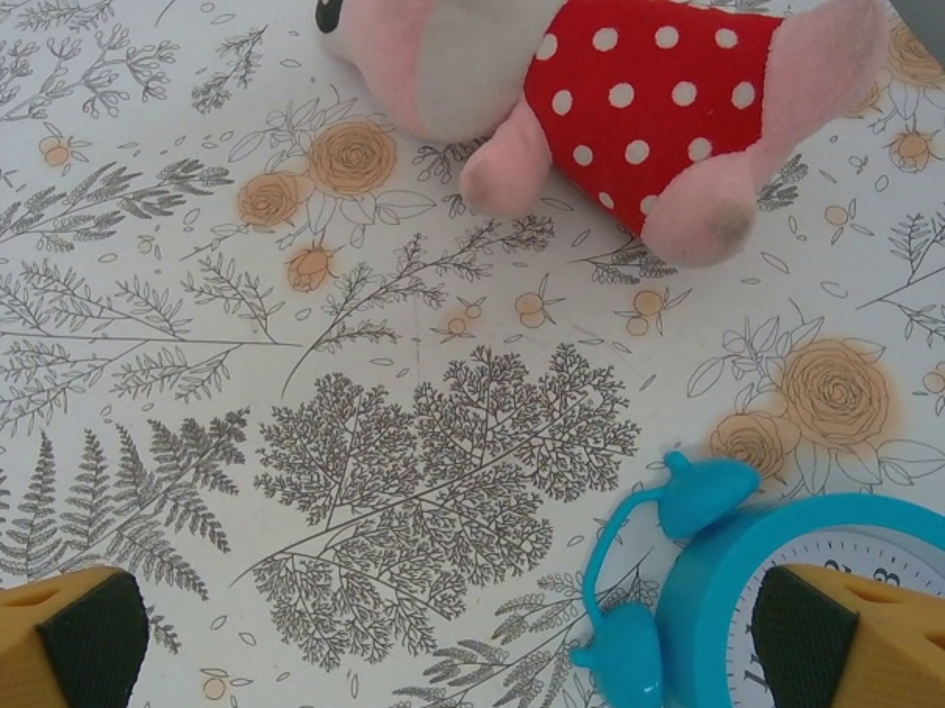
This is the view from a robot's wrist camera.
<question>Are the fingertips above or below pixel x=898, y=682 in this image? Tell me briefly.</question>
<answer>The fingertips appear above pixel x=898, y=682 in the image.</answer>
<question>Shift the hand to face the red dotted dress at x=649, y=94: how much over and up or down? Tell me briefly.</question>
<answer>It needs 68 mm to the right and 65 mm up.</answer>
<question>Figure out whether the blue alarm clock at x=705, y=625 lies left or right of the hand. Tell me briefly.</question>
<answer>Should be right.</answer>
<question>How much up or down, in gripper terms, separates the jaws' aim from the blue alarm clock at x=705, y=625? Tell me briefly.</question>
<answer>About 73 mm down.</answer>
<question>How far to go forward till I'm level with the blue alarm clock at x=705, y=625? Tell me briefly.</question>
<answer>About 58 mm along the axis.</answer>
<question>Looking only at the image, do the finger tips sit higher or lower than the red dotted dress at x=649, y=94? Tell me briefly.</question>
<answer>In the image, the finger tips appear lower than the red dotted dress at x=649, y=94.</answer>
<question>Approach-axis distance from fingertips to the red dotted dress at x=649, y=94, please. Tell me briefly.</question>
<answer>Approx. 158 mm.</answer>
